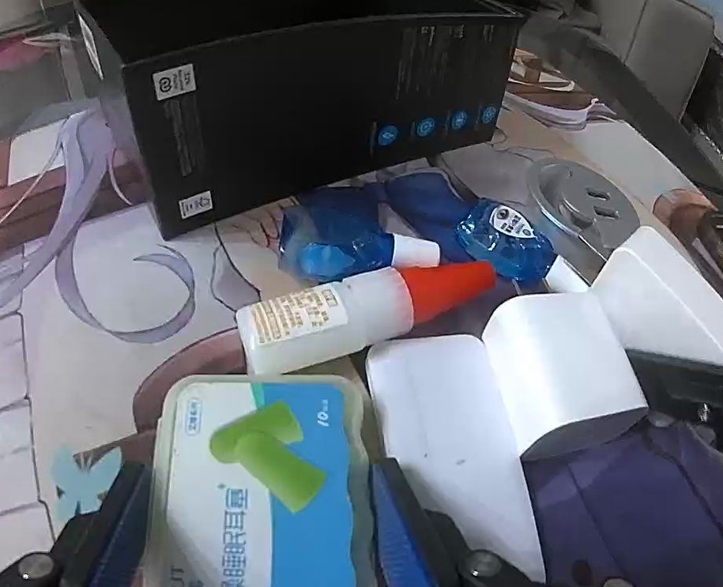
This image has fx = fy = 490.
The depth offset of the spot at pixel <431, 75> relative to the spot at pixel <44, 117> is -5 centimetres.
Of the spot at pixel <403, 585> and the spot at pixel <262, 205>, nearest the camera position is the spot at pixel <403, 585>.
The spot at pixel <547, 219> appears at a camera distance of 19 centimetres.
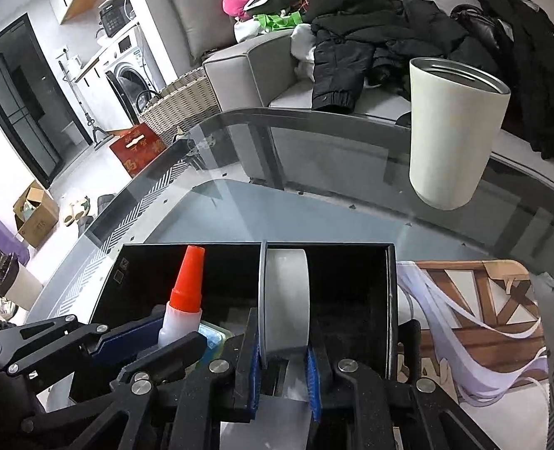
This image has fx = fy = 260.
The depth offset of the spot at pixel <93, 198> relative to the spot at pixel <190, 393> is 136 centimetres.
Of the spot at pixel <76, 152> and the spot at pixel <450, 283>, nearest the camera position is the spot at pixel <450, 283>.
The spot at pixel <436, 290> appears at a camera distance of 16 centimetres.
